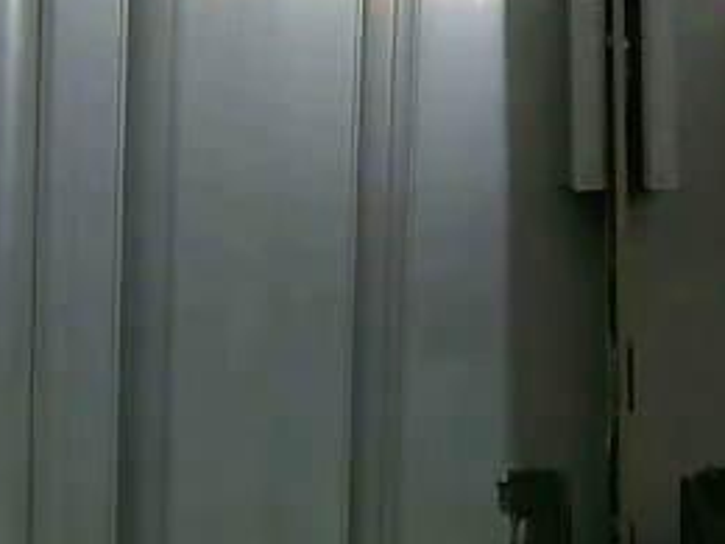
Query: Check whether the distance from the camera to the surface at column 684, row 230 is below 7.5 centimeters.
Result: no
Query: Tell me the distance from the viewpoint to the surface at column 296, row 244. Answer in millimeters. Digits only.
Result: 189
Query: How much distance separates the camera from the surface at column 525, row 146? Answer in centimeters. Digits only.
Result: 18
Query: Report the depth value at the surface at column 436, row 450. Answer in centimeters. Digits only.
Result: 19
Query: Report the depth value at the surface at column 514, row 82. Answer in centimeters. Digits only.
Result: 18
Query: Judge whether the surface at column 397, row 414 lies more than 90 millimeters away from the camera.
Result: yes
